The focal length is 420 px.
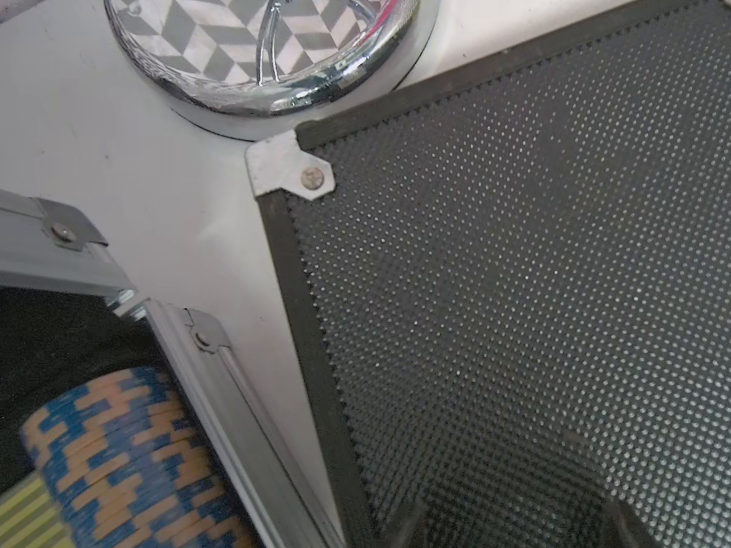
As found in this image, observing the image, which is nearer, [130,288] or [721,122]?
[721,122]

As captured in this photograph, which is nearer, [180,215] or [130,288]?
[130,288]

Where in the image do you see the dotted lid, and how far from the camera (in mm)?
(703, 265), 89 mm

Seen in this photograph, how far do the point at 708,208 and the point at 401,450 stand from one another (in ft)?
0.323

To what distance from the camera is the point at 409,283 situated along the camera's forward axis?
11.1 cm

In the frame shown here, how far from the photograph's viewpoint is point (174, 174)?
20.6 cm

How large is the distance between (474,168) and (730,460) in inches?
3.64

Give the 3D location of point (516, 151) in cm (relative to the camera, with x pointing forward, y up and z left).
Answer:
(11.0, 3.2, -4.2)

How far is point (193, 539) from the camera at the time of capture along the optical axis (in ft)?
0.410

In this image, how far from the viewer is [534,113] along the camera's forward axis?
4.41 inches

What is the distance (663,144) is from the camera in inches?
3.92

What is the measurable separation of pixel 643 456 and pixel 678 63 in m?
0.105

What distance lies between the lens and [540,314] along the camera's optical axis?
9.9 centimetres

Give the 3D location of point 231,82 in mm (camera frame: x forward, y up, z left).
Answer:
(190, 74, 52)

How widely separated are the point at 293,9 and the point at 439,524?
7.37 inches

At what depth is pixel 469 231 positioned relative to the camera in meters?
0.109

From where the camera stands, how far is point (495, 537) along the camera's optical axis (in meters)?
0.094

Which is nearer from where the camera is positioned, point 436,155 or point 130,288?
point 436,155
